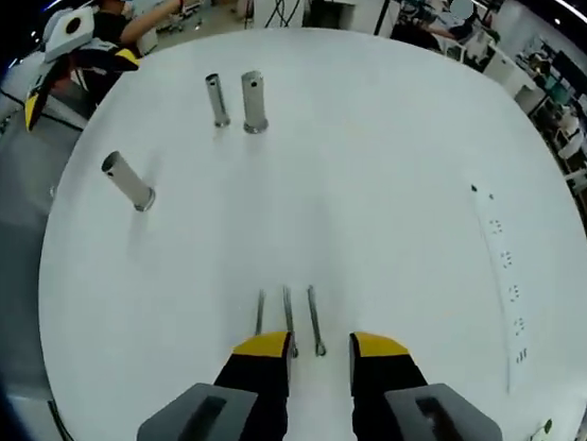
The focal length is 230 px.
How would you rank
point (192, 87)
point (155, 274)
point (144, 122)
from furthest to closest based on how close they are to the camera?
point (192, 87) > point (144, 122) > point (155, 274)

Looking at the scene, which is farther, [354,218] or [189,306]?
[354,218]

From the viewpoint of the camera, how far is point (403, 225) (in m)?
0.18

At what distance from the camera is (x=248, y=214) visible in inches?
7.16

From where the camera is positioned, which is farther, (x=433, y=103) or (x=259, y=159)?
(x=433, y=103)

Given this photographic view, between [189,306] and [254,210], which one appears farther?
[254,210]

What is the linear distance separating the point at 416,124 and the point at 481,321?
247 millimetres

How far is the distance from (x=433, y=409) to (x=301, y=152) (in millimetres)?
213

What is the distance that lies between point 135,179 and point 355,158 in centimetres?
20.4

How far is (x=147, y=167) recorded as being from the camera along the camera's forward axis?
7.94 inches

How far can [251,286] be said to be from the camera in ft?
0.52

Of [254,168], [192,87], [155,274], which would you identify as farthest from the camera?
[192,87]

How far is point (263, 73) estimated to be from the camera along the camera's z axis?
0.28 meters

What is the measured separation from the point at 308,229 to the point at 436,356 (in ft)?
0.51

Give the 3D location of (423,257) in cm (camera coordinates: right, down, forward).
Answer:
(11.2, 3.1, 17.1)

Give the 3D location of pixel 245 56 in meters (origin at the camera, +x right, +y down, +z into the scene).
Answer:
(-0.086, -0.280, 0.304)

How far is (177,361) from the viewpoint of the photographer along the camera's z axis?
5.12 inches

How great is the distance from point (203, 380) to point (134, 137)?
282 millimetres

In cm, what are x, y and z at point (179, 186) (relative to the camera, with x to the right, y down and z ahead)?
(-10.7, -3.3, 19.2)

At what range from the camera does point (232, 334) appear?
0.14 metres

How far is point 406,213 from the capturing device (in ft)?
0.62

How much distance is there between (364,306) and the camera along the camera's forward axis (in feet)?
0.50

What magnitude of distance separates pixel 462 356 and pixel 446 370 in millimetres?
22
